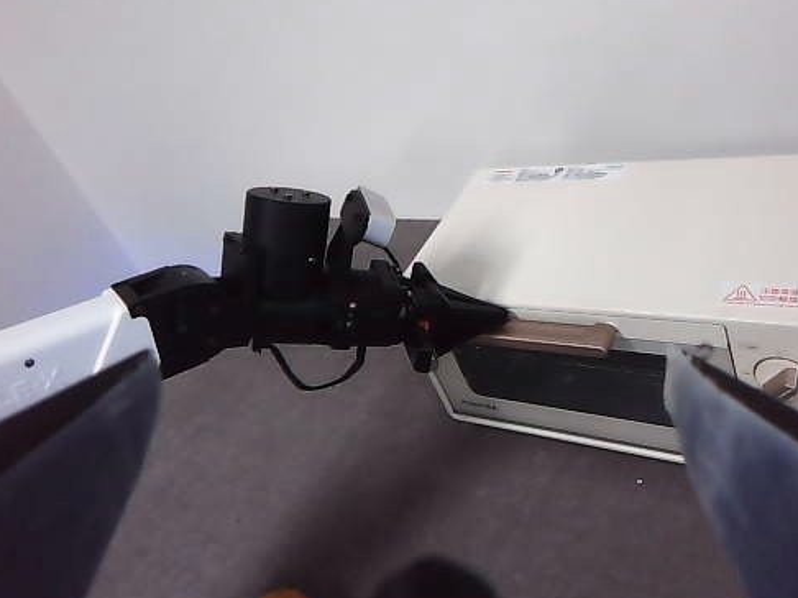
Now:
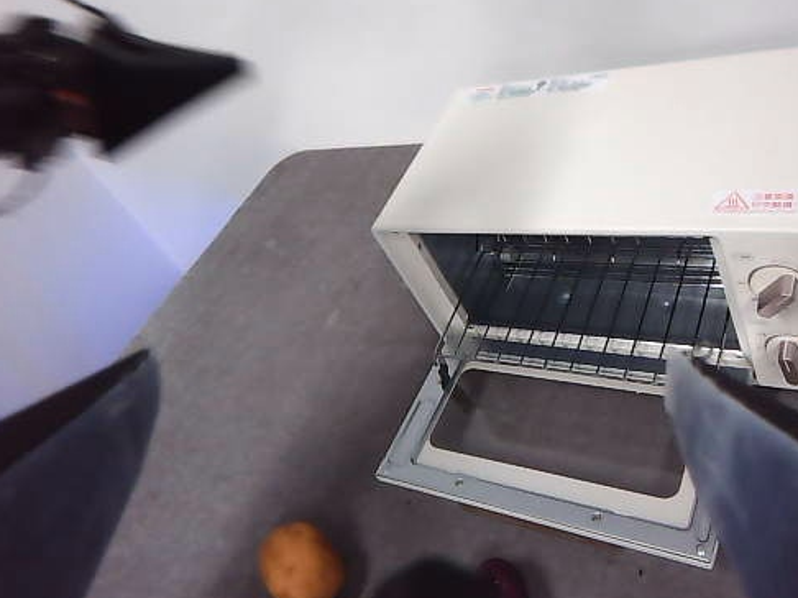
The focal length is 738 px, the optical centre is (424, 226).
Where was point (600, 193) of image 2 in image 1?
[613, 277]
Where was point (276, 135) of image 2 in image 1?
hidden
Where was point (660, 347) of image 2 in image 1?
[663, 433]
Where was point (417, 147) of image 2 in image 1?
[434, 223]
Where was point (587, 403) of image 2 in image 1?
[587, 486]
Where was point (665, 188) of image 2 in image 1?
[676, 276]
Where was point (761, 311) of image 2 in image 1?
hidden
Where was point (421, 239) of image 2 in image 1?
hidden
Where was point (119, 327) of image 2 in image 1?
hidden
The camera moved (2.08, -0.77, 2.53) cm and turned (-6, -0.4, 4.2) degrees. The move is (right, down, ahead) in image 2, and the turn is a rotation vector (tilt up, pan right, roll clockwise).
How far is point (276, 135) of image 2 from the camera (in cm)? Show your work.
Same point in image 1: hidden, so can't triangulate
Depth ≈ 127.7 cm
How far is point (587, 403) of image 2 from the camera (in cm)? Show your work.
Same point in image 1: (587, 486)
Lens distortion: small
With the camera's turn undone = (587, 486) rotated by (6, 0.4, -4.2) degrees = (603, 390)
Parallax in x = 603 - 587 = 16 px
Pixels from centre = 603 - 424 = 179 px
Depth = (focal length × move right - pixels from centre × move ahead) / parallax = (738 × 2.08 - 179 × 2.53) / 16 = (1535.04 - 452.87) / 16 = 1082.17 / 16 = 67.6 cm
